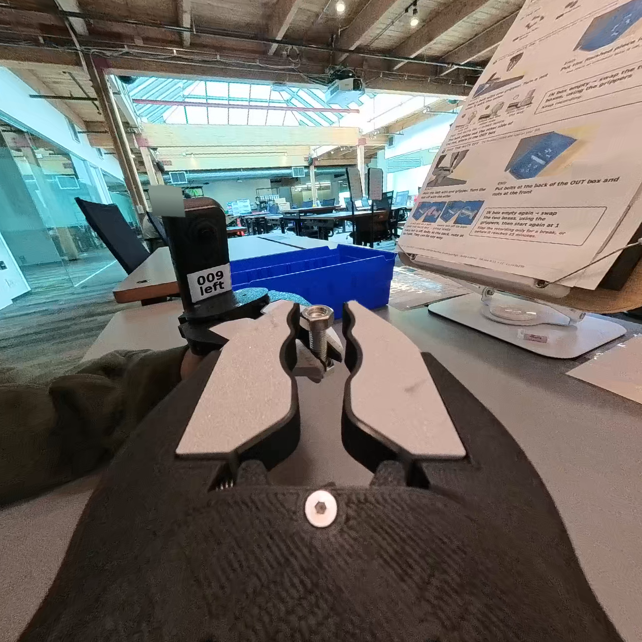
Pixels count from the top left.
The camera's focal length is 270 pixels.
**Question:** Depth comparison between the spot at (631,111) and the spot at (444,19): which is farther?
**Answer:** The spot at (444,19), it's more distant.

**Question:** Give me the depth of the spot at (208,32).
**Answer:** 3.58 meters, roughly.

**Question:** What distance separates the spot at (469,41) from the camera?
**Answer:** The depth is 4.69 meters.

